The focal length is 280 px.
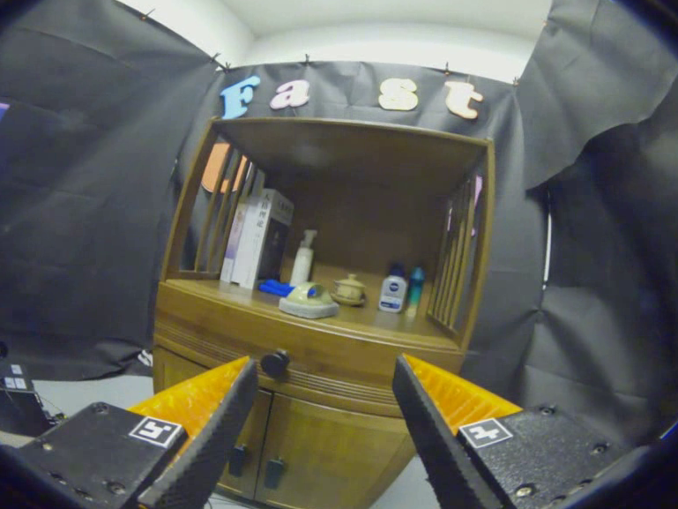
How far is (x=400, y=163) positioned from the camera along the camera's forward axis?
1.866ft

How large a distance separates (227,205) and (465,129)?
3.296ft

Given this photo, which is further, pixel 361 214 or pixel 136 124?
pixel 136 124

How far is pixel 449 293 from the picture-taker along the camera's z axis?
1.726 feet

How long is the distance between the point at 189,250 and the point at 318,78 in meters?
1.21

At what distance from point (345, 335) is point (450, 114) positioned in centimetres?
115.6

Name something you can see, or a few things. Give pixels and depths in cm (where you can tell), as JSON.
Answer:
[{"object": "black cloth wall", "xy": [85, 209]}, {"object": "countertop", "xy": [234, 297]}, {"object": "drawer", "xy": [296, 349], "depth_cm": 40.4}, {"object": "small lidded pot", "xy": [348, 289], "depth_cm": 68.0}, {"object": "white pump bottle", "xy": [304, 257], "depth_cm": 73.7}]

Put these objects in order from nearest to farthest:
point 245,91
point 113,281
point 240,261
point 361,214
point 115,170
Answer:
1. point 240,261
2. point 361,214
3. point 115,170
4. point 113,281
5. point 245,91

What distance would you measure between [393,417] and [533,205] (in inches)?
37.73

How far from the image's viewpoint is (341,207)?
786 mm

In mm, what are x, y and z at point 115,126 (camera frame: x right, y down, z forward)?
(-993, -647, 824)

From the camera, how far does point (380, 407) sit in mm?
371

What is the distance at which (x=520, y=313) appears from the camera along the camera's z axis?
2.649ft

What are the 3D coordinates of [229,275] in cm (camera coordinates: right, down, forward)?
(-26.2, 5.9, 64.7)

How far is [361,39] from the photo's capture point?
4.130ft

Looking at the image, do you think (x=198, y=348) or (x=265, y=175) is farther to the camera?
(x=265, y=175)

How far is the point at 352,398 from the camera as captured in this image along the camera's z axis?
379mm

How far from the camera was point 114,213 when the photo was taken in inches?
37.44
